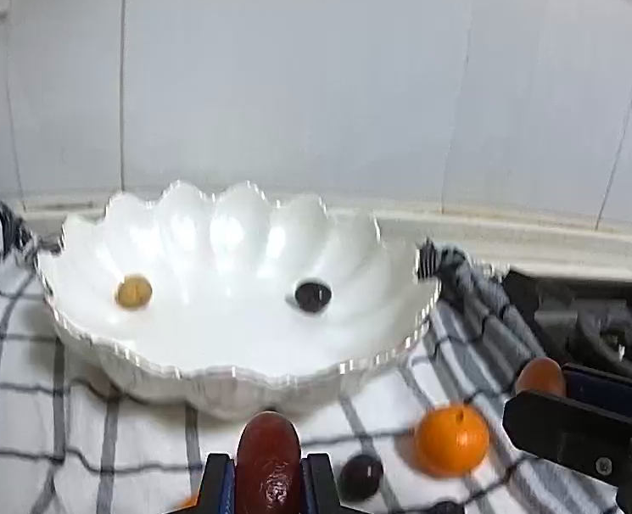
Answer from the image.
### Judging from the image, how far is the small yellow-brown fruit at x=133, y=292 from the dark red date at x=269, y=474?
Around 0.301 m

### depth of the dark red date at x=269, y=474
Around 0.109 m

### closer one? the dark grape at x=313, y=296 / the white scalloped bowl at x=188, y=375
The white scalloped bowl

### I'd like the distance from the camera to the small yellow-brown fruit at x=133, y=292.
Around 0.380 m

### Does the camera see the point at x=304, y=468 from a shorter distance than the point at x=240, y=316? (Y/N)
Y

